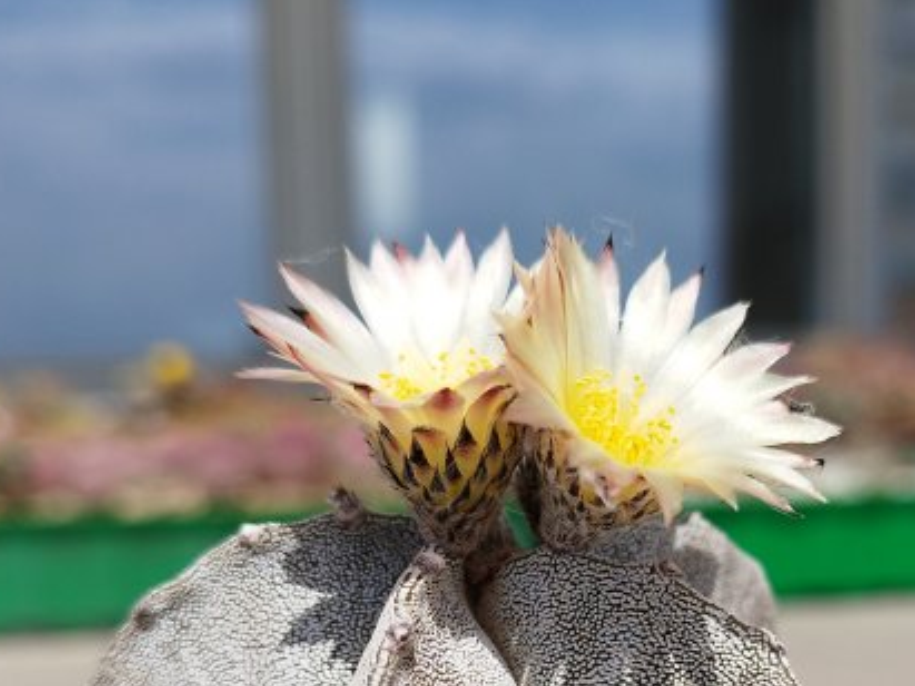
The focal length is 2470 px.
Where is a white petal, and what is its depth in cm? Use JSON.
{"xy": [646, 321], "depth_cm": 31.7}
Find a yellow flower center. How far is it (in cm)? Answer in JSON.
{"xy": [620, 419], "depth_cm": 31.3}
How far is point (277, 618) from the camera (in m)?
0.343
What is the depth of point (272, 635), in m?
0.342
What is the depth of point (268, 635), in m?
0.342
